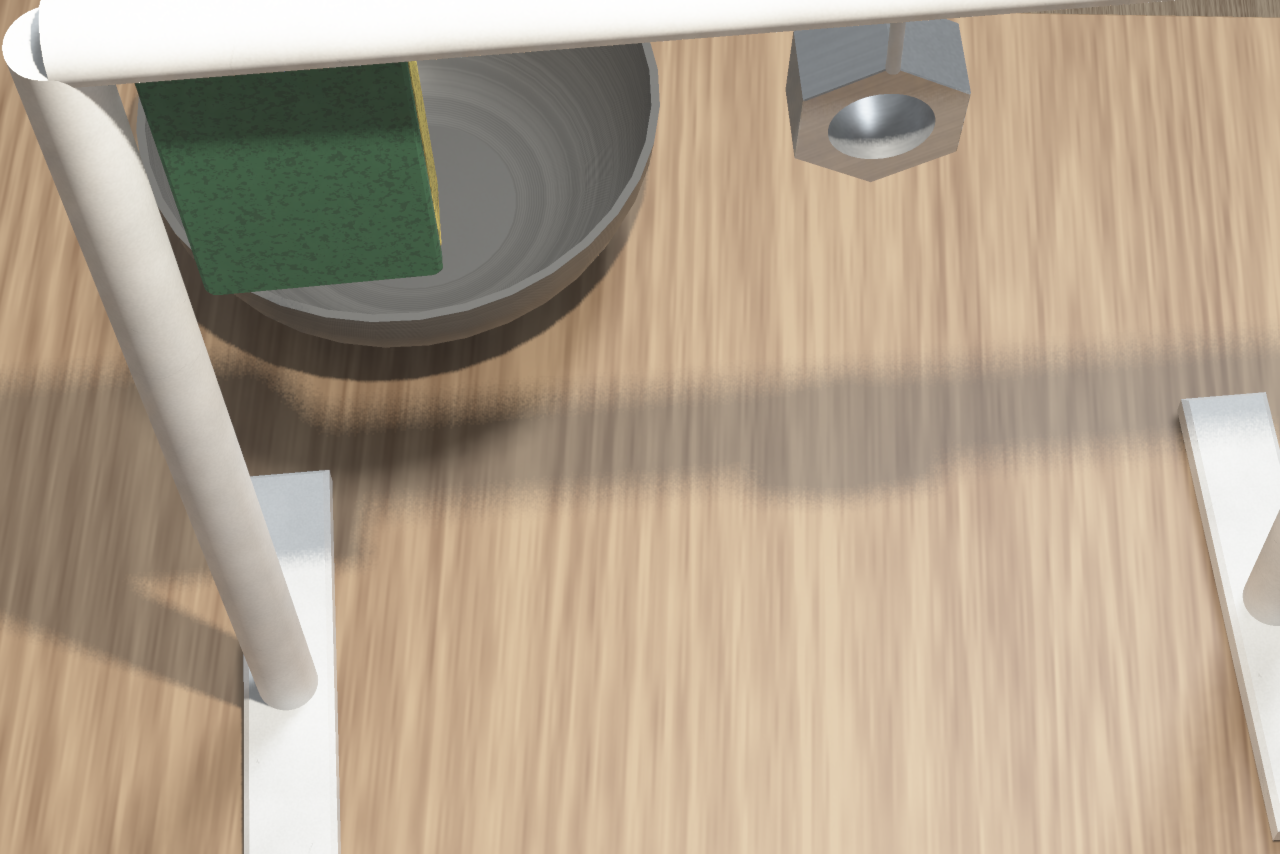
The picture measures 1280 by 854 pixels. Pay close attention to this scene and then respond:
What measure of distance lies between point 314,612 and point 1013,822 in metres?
0.24

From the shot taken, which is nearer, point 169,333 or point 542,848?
point 169,333

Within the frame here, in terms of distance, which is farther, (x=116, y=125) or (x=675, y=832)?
(x=675, y=832)

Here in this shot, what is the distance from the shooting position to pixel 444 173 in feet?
2.98

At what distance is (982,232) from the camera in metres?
0.90

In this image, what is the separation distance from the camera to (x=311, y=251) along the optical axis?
1.900 feet

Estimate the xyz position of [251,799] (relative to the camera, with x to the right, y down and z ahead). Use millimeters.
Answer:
(-126, 120, 779)

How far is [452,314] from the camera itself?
802 millimetres

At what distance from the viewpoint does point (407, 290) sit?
34.77 inches

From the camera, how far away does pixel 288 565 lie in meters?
0.82

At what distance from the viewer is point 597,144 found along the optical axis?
35.05 inches

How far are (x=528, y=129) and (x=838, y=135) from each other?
0.36 metres

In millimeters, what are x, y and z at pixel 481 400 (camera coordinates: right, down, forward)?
(-57, -9, 865)

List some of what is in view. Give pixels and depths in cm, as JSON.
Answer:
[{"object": "nut", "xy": [882, 120], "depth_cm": 57.2}]

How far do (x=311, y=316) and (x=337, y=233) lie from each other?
23.5 cm

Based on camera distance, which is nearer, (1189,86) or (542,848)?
(542,848)

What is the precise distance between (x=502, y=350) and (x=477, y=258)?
0.04m

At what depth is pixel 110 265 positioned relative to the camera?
22.13 inches
